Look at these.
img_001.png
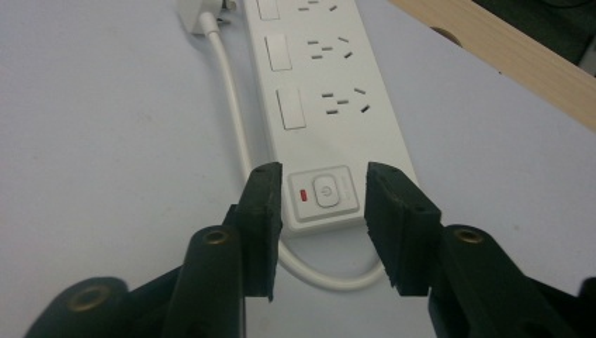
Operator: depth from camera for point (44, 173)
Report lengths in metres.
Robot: Approx. 0.185 m
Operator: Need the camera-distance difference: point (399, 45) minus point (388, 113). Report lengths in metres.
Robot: Approx. 0.056 m
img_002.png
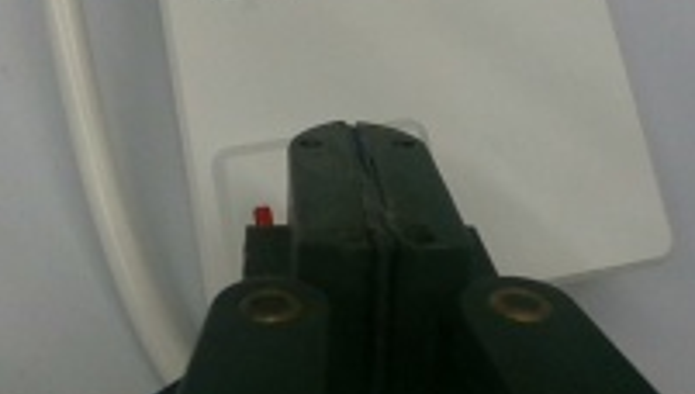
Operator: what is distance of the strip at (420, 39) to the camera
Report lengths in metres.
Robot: Approx. 0.139 m
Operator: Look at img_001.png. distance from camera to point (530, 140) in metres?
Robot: Approx. 0.244 m
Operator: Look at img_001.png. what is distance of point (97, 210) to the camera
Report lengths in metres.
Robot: Approx. 0.182 m
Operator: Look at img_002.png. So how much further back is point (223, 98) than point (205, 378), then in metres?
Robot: Approx. 0.067 m
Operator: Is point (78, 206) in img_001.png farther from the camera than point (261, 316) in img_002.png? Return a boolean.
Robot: True
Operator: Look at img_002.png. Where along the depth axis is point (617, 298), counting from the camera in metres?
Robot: Approx. 0.165 m
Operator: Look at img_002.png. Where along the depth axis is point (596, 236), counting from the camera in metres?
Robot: Approx. 0.139 m
